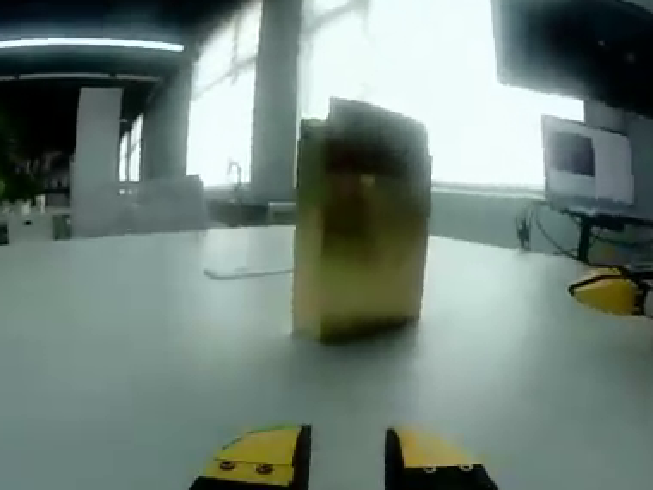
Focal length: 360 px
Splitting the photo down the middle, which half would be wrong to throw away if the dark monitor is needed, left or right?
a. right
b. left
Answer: a
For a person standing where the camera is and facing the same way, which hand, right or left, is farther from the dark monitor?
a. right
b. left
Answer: b
